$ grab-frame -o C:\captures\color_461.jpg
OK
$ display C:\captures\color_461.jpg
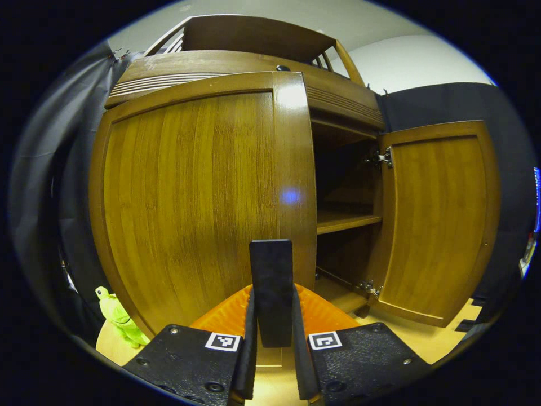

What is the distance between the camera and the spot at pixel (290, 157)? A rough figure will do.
149 mm.
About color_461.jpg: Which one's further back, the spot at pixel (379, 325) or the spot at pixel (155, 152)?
The spot at pixel (155, 152).
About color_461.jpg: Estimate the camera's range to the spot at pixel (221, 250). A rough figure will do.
157 mm.
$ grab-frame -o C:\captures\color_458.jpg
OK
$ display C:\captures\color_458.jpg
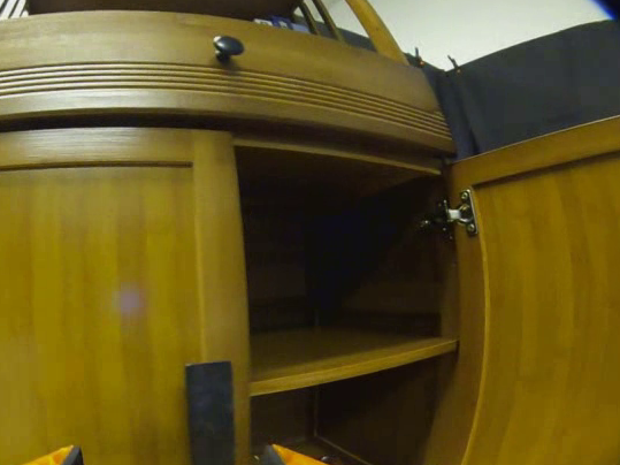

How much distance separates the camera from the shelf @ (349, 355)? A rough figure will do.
337 mm.
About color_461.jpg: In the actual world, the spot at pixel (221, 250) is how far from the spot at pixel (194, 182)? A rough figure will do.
74 mm.
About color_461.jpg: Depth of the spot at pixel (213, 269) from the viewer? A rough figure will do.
157 mm.
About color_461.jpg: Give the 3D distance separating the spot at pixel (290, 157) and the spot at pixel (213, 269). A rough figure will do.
138 mm.
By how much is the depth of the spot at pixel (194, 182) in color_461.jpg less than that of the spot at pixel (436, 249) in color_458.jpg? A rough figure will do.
268 mm.
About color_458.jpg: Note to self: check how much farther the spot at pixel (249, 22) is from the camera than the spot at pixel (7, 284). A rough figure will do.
149 mm.
